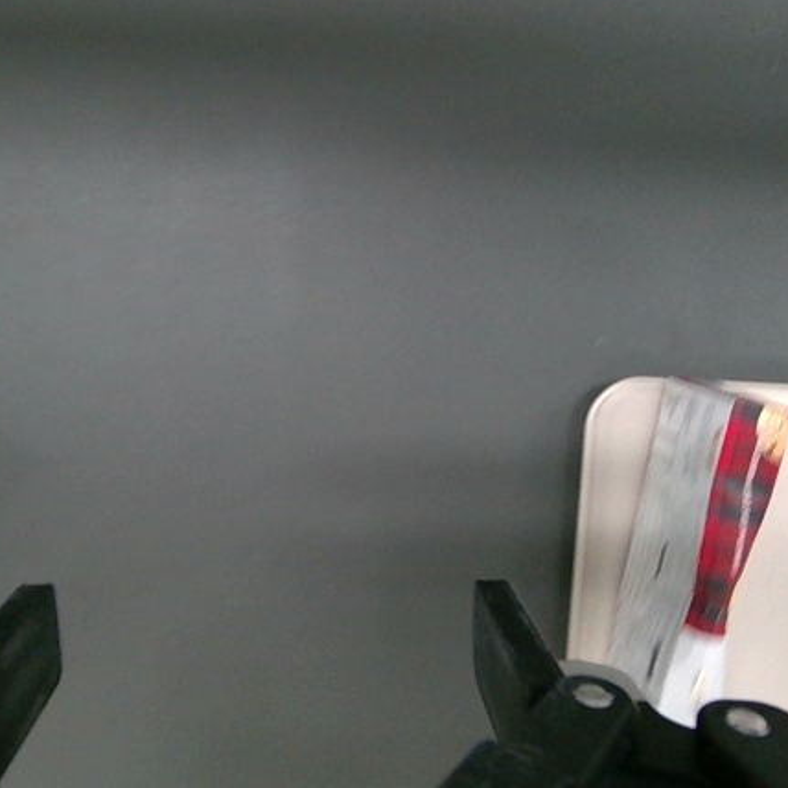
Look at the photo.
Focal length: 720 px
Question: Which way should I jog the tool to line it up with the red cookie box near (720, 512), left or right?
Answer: right

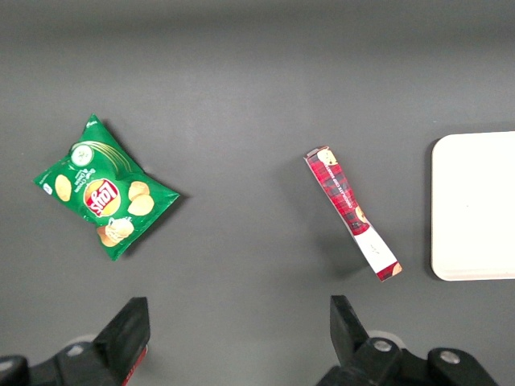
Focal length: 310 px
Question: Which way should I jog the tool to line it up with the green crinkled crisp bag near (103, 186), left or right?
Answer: left

